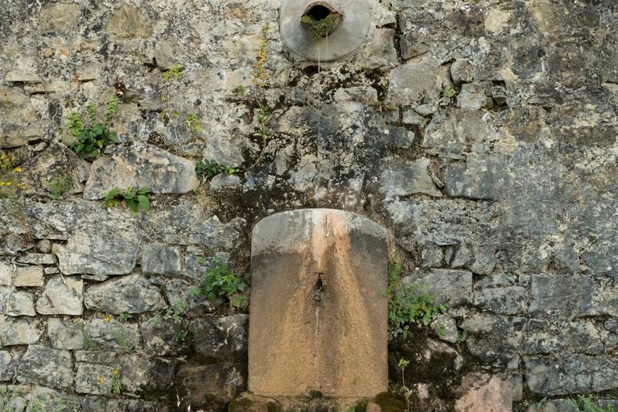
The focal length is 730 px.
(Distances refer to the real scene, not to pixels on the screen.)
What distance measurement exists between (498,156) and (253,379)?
1.72 metres

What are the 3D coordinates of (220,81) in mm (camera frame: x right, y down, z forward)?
(-474, -668, 3926)

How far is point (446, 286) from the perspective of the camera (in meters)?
3.81

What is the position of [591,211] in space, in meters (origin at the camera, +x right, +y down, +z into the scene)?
(1.49, 0.03, 3.85)

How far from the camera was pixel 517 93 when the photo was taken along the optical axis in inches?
154

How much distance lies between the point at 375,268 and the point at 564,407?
1204mm

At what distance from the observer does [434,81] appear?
393 centimetres

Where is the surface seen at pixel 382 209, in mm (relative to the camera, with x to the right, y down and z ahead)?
(387, 19, 3839)

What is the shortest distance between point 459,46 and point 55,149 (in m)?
2.24

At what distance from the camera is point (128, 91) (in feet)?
12.9

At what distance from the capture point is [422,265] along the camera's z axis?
382 cm

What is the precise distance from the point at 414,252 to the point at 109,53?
1.96m

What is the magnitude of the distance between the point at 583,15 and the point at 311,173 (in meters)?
1.70

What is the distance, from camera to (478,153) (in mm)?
3884

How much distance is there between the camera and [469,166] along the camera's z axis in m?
3.88

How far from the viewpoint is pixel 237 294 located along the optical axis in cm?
377

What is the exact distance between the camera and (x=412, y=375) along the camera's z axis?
3720mm

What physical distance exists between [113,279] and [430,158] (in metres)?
1.79
